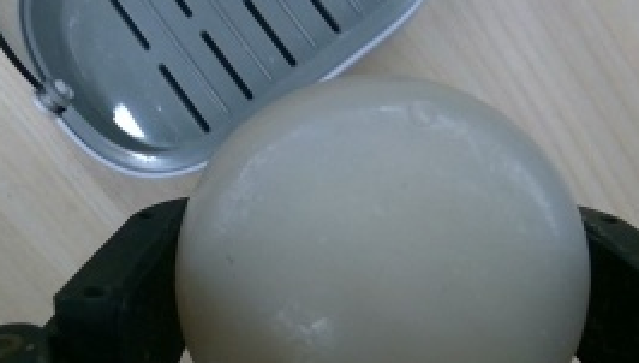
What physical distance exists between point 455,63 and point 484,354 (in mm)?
149

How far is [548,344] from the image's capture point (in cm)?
7.7

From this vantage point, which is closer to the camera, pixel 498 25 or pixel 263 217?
pixel 263 217

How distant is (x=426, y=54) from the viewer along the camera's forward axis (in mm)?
202

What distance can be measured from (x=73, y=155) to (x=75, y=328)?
15.0 cm

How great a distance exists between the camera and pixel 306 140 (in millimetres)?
74

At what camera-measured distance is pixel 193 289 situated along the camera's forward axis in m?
0.079

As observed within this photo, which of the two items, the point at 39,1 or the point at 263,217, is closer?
the point at 263,217

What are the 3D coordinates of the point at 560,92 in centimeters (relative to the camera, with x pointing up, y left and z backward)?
(3.6, -9.7, -21.0)

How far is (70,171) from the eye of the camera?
19.9 centimetres

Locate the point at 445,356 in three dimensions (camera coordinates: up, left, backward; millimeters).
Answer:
(-26, -18, -75)

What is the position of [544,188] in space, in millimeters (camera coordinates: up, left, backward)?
(-1, -33, -75)

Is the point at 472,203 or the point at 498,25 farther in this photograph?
the point at 498,25

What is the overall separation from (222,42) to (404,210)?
0.137m

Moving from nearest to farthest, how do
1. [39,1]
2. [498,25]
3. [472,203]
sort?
[472,203] → [39,1] → [498,25]

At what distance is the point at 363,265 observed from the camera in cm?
7.4

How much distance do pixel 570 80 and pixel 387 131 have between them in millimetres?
166

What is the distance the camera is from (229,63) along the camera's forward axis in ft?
0.636

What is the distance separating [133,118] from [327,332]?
14.2 centimetres

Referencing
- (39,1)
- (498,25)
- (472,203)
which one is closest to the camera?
(472,203)

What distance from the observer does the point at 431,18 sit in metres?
0.200

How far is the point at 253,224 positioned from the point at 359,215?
0.60 inches

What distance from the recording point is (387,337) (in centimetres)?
7.5
